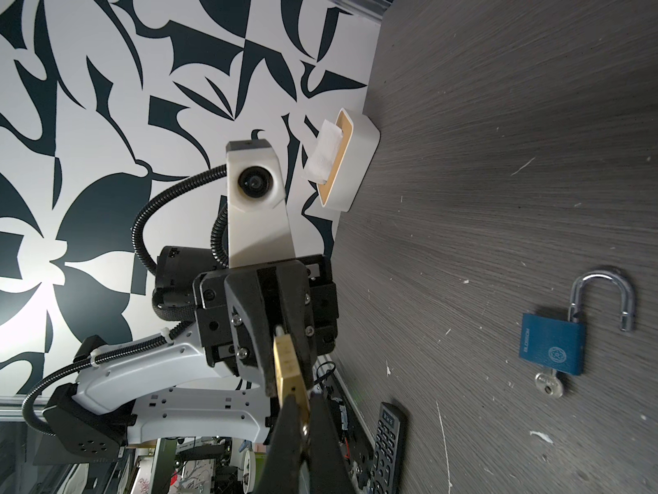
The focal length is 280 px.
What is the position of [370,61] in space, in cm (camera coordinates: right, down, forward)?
(9.4, -40.7, 66.6)

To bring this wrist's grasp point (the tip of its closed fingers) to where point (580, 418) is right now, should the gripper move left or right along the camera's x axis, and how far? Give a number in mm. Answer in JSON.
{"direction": "right", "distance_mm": 185}

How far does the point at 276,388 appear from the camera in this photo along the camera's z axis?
4.61 inches

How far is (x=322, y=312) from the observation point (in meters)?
0.205

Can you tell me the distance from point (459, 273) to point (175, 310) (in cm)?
30.0

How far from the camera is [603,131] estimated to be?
22.6cm

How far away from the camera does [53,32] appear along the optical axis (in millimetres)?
492

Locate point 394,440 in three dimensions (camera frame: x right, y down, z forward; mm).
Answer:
(80, 226, 351)

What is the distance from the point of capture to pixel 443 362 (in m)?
0.325

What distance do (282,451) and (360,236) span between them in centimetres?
51.1

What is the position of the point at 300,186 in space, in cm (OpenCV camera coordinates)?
(-8.0, -14.7, 71.6)

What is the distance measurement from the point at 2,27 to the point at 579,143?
892 mm

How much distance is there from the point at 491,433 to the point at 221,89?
719 mm

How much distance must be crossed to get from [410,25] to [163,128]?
531mm

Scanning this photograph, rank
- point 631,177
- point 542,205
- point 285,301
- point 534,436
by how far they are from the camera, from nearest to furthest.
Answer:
1. point 285,301
2. point 631,177
3. point 534,436
4. point 542,205

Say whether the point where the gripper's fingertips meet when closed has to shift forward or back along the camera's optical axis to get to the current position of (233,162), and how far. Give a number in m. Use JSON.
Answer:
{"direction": "forward", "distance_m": 0.064}

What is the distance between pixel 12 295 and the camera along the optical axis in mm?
542

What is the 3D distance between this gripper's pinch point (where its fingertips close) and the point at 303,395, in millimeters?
4

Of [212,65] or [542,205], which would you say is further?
[212,65]

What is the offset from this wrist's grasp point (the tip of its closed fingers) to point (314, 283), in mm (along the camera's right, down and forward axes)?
(-2, -26, 116)

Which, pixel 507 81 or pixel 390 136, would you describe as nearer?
pixel 507 81

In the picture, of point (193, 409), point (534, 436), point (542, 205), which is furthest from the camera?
point (193, 409)

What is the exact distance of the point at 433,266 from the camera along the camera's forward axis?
0.365 meters

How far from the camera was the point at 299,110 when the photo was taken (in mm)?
677

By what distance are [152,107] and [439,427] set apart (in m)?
0.735

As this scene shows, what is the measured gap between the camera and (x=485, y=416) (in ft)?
0.885

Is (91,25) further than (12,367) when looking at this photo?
No
